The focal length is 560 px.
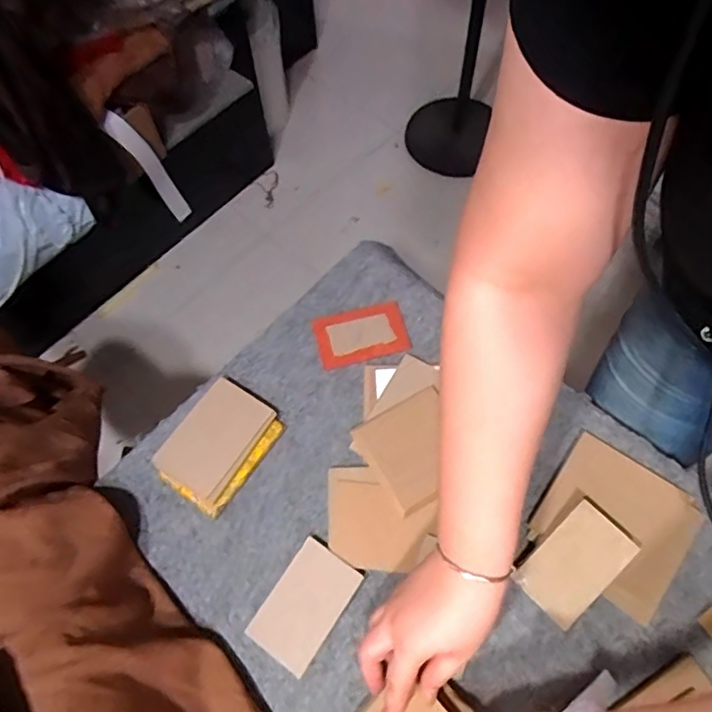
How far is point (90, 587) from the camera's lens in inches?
19.44

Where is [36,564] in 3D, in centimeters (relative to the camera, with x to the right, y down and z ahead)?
(-28.1, 18.3, 49.1)

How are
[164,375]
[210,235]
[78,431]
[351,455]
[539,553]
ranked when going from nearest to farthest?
[539,553] → [351,455] → [78,431] → [164,375] → [210,235]

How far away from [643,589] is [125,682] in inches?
19.05

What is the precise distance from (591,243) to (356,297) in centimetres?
41.1

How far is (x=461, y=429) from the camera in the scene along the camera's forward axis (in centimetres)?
41.4

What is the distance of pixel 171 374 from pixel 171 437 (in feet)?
3.099

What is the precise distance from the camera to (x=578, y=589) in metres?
0.527

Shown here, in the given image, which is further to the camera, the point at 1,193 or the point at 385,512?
the point at 1,193

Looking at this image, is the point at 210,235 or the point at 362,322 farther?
the point at 210,235

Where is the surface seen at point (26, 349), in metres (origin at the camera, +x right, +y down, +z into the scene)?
(-0.802, -0.015, 1.357)

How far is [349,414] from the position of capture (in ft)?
2.146

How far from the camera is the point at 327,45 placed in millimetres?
2168

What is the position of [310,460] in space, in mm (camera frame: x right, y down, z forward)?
(-51, 118, 631)

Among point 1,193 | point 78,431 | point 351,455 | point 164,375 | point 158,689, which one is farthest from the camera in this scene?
point 164,375

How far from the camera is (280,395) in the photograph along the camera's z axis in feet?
2.190

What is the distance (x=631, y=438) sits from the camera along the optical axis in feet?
2.082

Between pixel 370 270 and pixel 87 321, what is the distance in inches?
40.66

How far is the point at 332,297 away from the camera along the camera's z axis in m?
0.722

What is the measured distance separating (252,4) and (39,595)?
5.635 feet

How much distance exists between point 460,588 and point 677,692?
24.9 centimetres

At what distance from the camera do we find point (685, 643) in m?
0.537
